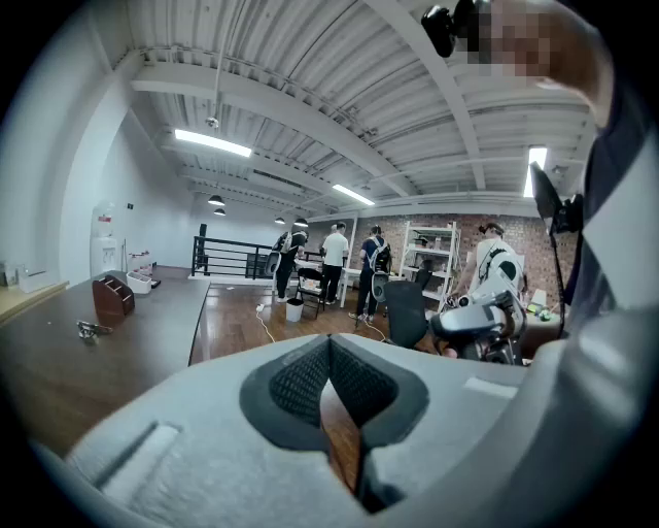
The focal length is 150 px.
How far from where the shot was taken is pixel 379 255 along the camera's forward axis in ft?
7.88

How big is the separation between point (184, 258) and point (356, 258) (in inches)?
245.61

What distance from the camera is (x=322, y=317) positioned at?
2.46 meters

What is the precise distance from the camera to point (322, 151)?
2596 millimetres

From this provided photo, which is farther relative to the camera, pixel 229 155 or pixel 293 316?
pixel 229 155

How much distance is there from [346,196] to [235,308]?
4004 millimetres

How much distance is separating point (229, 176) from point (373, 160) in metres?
4.29

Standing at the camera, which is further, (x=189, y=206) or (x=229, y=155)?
(x=189, y=206)

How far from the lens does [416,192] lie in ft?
10.79

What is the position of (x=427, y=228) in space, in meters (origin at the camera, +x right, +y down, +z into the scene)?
(1.960, -0.630, 2.769)

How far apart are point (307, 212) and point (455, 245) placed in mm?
4998

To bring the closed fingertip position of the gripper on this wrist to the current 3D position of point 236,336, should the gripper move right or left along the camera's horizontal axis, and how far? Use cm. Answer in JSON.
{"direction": "left", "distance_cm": 103.2}

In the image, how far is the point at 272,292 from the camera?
326.3 cm

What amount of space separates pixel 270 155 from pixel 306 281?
279.7 cm

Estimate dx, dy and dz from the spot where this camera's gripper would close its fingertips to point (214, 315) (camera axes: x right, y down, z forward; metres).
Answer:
(-1.554, 0.690, 1.659)

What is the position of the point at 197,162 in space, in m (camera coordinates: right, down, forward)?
(-3.624, -2.686, 3.092)

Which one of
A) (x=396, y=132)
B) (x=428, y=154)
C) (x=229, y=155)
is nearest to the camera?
(x=396, y=132)

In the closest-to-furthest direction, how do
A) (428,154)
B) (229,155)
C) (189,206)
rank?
(428,154) < (229,155) < (189,206)

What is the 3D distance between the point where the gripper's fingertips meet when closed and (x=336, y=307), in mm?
3021

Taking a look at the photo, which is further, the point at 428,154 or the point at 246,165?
the point at 246,165

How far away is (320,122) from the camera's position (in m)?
1.69

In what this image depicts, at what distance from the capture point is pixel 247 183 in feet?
14.32

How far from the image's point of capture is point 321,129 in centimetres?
172.6

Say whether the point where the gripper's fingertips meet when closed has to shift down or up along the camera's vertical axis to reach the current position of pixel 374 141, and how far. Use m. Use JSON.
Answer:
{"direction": "up", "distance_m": 1.952}

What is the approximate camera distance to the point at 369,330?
7.220 ft

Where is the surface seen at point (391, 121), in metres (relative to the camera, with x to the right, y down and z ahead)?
(0.834, -1.851, 1.584)

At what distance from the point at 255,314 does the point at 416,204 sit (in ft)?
13.59
